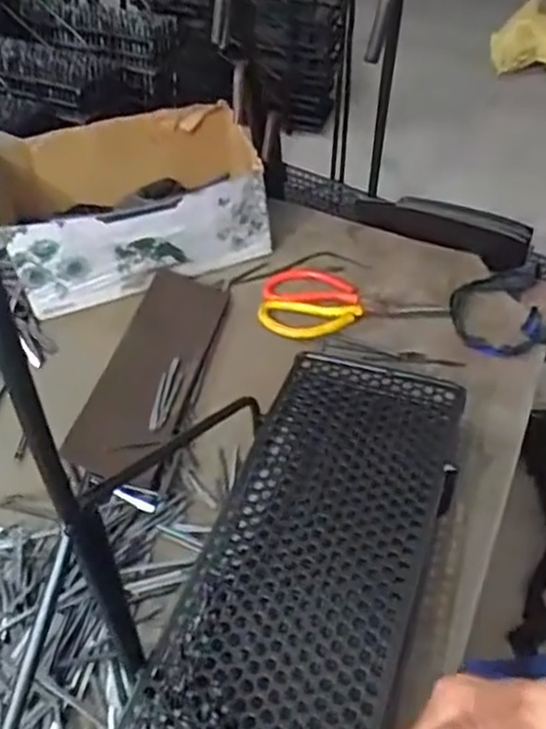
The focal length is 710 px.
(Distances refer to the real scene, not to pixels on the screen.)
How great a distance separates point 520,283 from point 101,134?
519 mm

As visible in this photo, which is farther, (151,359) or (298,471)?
(151,359)

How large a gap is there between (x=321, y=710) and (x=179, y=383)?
1.127ft

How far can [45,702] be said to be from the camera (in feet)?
1.563

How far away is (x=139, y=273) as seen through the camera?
0.778m

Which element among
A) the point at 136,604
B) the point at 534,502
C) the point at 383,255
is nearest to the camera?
the point at 136,604

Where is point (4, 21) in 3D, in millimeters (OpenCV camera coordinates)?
(-597, -762, 1555)

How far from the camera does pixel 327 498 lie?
0.518m

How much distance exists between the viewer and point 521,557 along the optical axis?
43.74 inches

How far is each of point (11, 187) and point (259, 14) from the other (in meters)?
1.736

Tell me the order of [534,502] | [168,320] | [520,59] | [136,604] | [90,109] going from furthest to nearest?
[520,59] → [90,109] → [534,502] → [168,320] → [136,604]

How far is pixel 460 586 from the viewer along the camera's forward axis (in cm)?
53.8

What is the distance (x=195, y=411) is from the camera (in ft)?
2.215

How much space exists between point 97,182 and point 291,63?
1.495 metres

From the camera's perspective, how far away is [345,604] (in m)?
0.456

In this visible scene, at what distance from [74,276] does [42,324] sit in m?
0.062

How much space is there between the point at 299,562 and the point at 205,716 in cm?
11.5

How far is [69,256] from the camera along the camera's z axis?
2.425ft

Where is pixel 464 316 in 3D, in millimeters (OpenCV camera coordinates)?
(200, -51, 744)

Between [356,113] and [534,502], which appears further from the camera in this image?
[356,113]

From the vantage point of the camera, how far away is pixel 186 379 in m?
0.686

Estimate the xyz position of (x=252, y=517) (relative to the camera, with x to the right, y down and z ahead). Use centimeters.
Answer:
(-1.5, 11.0, 50.9)

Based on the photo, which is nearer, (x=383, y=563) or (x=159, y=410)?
(x=383, y=563)
